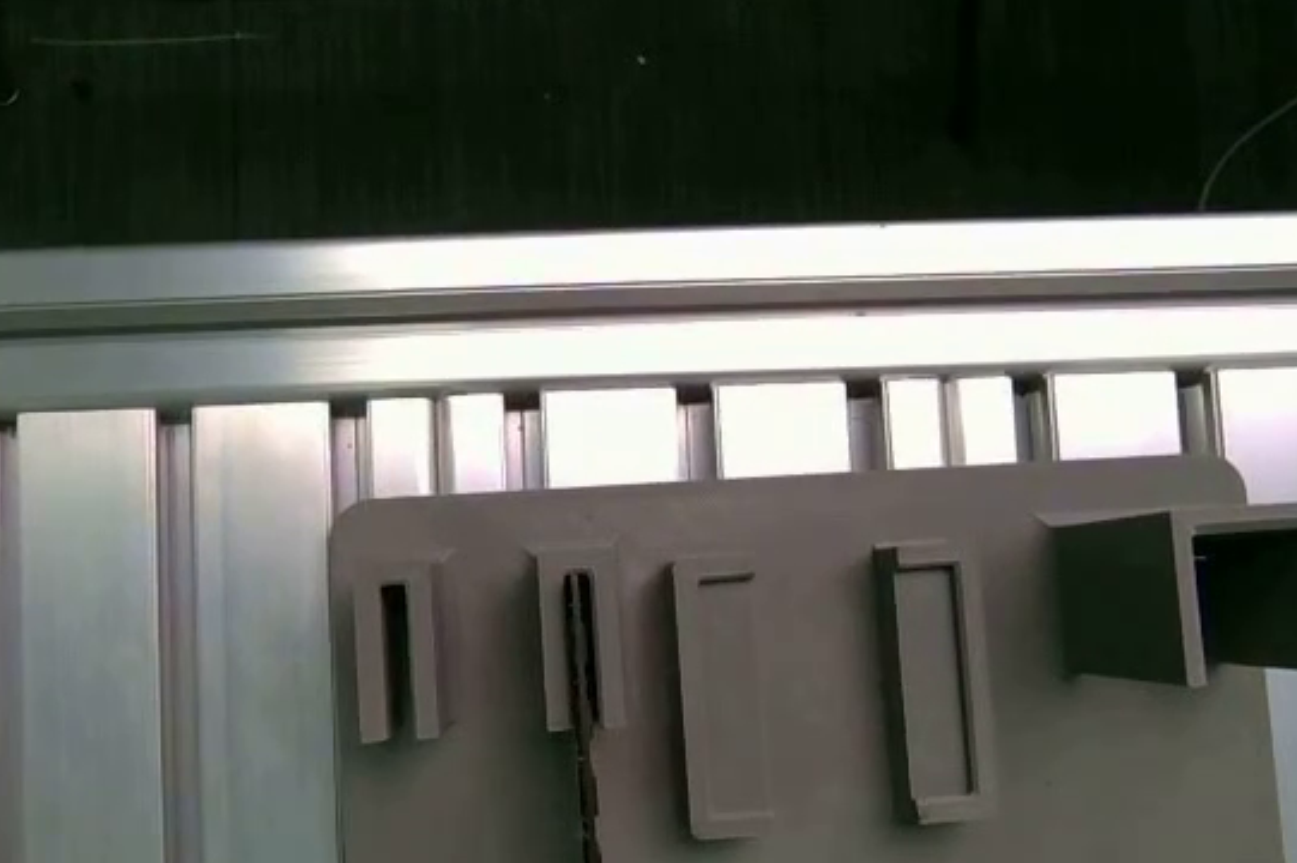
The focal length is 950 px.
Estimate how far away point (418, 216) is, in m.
1.032
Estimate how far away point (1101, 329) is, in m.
0.223
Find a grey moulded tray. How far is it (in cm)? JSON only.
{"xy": [888, 720], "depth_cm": 20.8}
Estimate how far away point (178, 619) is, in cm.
21.2
